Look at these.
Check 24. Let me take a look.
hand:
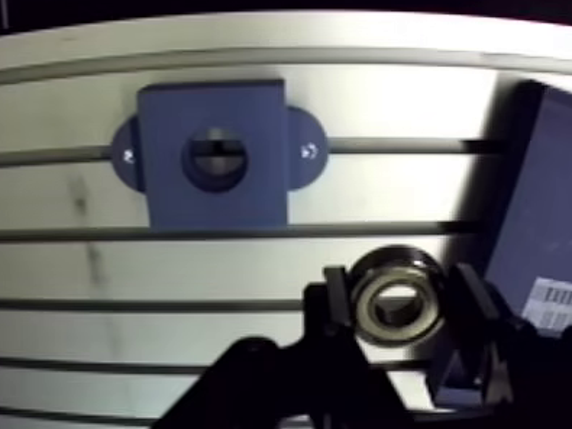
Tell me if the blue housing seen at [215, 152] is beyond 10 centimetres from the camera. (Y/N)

Y

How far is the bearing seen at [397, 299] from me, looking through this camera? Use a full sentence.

From the lens, the bearing seen at [397, 299] is about 18.4 centimetres away.

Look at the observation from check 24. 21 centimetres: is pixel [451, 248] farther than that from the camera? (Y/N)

Y

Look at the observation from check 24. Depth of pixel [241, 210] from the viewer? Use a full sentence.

The camera is separated from pixel [241, 210] by 29.0 centimetres.

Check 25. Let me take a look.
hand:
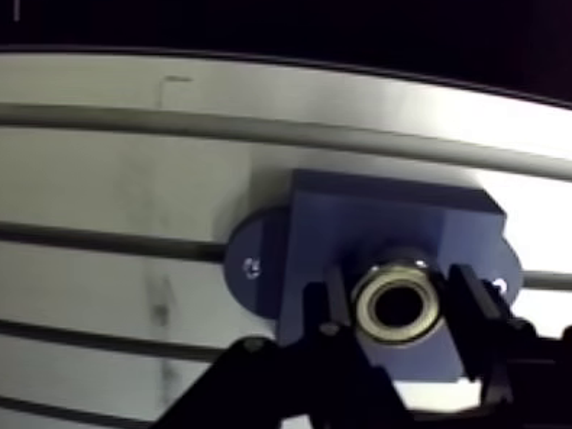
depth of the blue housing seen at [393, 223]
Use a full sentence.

The image puts the blue housing seen at [393, 223] at a depth of 18.5 centimetres.

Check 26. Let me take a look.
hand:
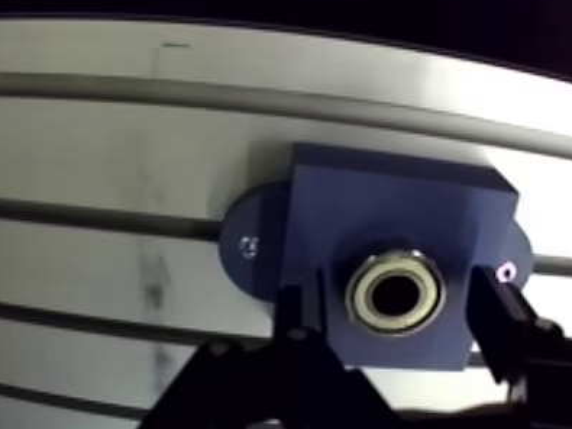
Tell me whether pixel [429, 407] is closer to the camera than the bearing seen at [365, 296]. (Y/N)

N

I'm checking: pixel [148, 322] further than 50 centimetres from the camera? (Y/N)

N

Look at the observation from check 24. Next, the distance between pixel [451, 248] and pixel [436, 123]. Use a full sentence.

The 3D distance between pixel [451, 248] and pixel [436, 123] comes to 7.8 centimetres.

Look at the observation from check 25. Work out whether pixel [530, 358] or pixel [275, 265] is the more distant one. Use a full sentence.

For pixel [530, 358] versus pixel [275, 265], the deeper object is pixel [275, 265].

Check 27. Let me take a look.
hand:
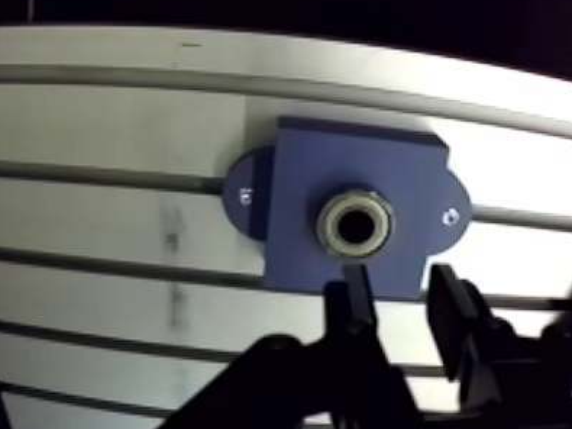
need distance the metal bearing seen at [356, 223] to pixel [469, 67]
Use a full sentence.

The 3D distance between the metal bearing seen at [356, 223] and pixel [469, 67] comes to 9.0 centimetres.

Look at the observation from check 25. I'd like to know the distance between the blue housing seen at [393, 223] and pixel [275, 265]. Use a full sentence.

In the real scene, the blue housing seen at [393, 223] and pixel [275, 265] are separated by 4.7 centimetres, point to point.

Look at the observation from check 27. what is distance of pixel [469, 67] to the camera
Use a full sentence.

Looking through the camera, pixel [469, 67] is about 24.1 centimetres away.

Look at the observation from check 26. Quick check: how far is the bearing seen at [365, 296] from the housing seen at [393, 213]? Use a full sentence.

A straight line from the bearing seen at [365, 296] to the housing seen at [393, 213] would be 2.8 centimetres long.

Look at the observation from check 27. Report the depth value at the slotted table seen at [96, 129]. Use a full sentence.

From the lens, the slotted table seen at [96, 129] is about 25.5 centimetres away.

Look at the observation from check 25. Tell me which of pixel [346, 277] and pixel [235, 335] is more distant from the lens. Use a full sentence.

Checking pixel [346, 277] against pixel [235, 335], the farther from the camera turns out to be pixel [235, 335].

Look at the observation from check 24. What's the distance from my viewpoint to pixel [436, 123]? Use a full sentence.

The depth at pixel [436, 123] is 29.8 centimetres.

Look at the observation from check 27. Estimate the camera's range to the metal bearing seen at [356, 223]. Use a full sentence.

The metal bearing seen at [356, 223] is at a depth of 24.2 centimetres.

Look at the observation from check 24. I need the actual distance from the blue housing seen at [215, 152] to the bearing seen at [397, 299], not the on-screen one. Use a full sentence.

The real-world distance between the blue housing seen at [215, 152] and the bearing seen at [397, 299] is approximately 14.3 centimetres.

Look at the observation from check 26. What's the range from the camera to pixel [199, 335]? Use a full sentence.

Measured from the camera, pixel [199, 335] is 22.8 centimetres away.

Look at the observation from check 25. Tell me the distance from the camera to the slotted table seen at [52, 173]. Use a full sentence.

The camera is separated from the slotted table seen at [52, 173] by 20.2 centimetres.

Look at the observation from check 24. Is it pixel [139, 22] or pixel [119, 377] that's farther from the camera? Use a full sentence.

Comparing how far pixel [139, 22] and pixel [119, 377] are from the camera, the farther is pixel [119, 377].

